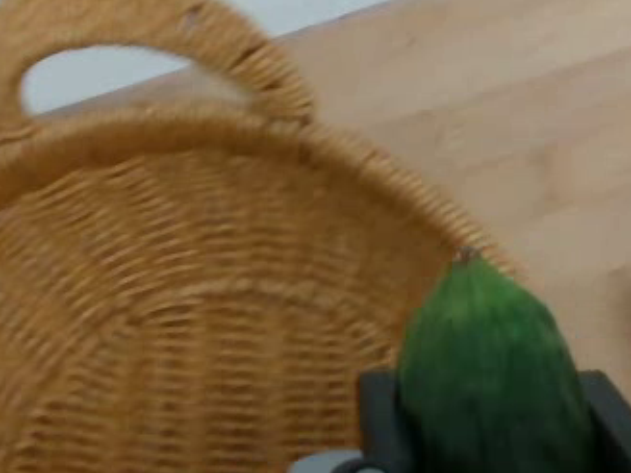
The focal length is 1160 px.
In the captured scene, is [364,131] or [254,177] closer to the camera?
[254,177]

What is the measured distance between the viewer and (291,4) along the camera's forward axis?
0.453 m

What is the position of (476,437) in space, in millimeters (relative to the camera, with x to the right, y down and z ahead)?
(23, 29, 166)

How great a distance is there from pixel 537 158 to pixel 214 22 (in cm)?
13.2

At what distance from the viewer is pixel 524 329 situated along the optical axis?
176 millimetres

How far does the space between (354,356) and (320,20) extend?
0.136 meters

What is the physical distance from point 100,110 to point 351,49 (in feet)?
0.352

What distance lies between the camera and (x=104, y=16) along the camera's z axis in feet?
1.083

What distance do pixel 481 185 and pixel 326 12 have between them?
98 millimetres

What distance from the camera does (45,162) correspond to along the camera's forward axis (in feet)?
1.228

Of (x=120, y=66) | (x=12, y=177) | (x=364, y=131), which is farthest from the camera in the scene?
(x=120, y=66)

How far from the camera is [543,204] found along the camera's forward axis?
0.394 meters

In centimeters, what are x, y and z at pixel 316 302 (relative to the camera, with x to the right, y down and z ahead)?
(0.0, 2.3, 39.8)

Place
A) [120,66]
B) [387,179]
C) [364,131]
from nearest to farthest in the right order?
[387,179], [364,131], [120,66]

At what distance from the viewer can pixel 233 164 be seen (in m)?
0.377

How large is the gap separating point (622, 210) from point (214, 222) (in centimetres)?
13.7

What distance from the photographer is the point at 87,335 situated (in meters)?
0.416

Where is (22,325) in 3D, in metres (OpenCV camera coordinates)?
(-0.104, 0.032, 0.412)

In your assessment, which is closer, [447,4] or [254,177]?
[254,177]

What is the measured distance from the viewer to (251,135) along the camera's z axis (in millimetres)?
348

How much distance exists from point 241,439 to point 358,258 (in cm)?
7.4

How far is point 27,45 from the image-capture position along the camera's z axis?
33.9cm

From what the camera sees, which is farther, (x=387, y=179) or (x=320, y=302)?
(x=320, y=302)
